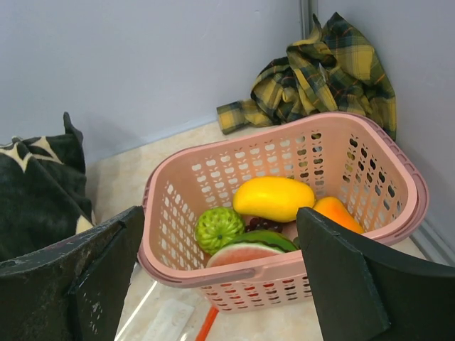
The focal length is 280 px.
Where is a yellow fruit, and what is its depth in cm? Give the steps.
Position in the image: (274, 198)
Edges: (238, 190), (312, 206)
Size in the image = sqrt((312 - 238)^2 + (206 - 190)^2) = 76 px
True size ≈ 11.2 cm
Depth = focal length * true size / size in the image = 280 * 11.2 / 76 = 41.3 cm
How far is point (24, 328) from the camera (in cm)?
6.2
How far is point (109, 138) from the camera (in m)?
0.743
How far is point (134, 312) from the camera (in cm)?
42.8
